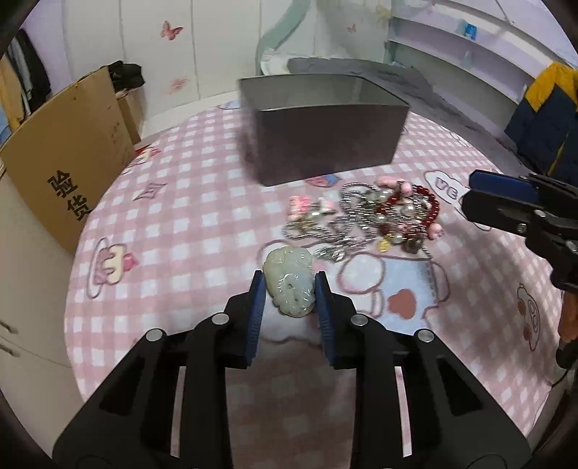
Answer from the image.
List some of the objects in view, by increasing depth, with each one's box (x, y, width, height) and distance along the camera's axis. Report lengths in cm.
gray open box: [239, 74, 170, 112], 14.6 cm
brown cardboard box: [117, 90, 27, 55], 69.8 cm
gray cloth: [288, 58, 242, 118], 108.8 cm

